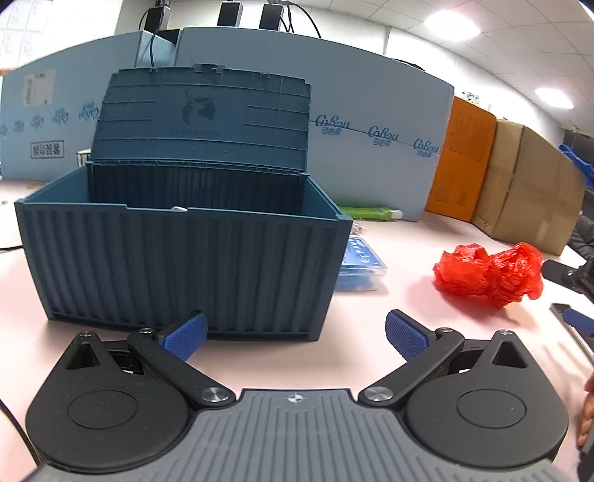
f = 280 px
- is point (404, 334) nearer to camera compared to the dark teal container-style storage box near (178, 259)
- yes
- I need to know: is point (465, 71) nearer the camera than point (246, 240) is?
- no
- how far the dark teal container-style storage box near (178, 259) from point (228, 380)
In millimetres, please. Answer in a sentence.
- The distance is about 74 millimetres.
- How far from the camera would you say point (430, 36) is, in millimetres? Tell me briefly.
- Depth: 2681 millimetres.
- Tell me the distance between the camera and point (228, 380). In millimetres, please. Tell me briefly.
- Roughly 144 millimetres.
